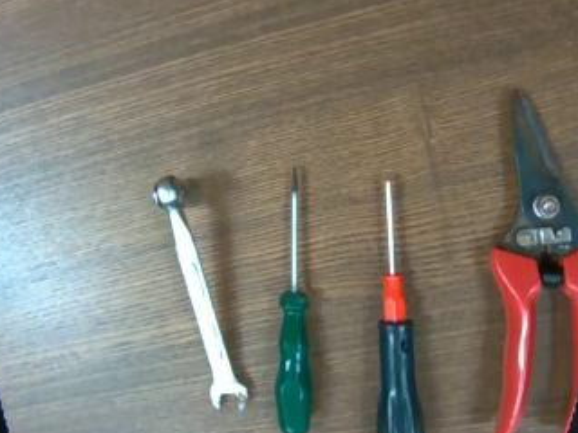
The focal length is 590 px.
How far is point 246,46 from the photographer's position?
0.315m

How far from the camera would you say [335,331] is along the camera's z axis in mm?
311

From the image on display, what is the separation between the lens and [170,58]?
322 millimetres

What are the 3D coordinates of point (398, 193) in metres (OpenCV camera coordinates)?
(0.057, -0.012, 0.305)

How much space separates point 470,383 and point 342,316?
2.86 inches

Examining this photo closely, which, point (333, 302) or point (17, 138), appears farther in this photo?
point (17, 138)

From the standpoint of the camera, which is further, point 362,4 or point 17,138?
point 17,138

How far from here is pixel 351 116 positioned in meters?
0.308

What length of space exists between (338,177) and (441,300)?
0.082m

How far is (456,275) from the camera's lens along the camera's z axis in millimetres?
301

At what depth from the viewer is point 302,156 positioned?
31.2 centimetres

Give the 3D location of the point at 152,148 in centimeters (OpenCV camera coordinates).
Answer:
(-7.6, -3.8, 32.4)

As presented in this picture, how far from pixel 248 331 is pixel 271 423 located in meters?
0.050

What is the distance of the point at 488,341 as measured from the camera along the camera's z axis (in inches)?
11.80

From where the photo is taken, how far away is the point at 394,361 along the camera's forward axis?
0.290 metres

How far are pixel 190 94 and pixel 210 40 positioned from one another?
0.104ft

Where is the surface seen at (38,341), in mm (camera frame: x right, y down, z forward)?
(-143, 72, 337)

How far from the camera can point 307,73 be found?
31.0 cm

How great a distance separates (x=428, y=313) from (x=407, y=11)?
6.18 inches

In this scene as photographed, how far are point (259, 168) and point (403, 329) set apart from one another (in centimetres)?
11.2

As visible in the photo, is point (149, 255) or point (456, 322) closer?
point (456, 322)
